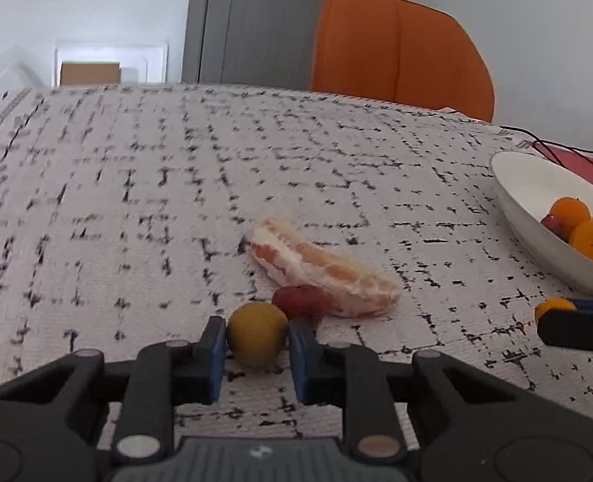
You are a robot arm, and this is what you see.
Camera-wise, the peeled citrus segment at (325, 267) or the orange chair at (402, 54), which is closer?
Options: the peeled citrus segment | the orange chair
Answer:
the peeled citrus segment
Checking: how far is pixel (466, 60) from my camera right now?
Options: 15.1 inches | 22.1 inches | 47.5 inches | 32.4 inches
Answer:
32.4 inches
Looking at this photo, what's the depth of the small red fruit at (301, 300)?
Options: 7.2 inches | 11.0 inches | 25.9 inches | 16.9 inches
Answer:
7.2 inches
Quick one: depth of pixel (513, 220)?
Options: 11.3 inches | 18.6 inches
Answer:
11.3 inches
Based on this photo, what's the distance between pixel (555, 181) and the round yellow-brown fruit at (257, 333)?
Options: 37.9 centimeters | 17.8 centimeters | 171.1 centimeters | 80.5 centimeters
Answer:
37.9 centimeters
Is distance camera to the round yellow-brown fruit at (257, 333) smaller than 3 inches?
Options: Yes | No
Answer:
No
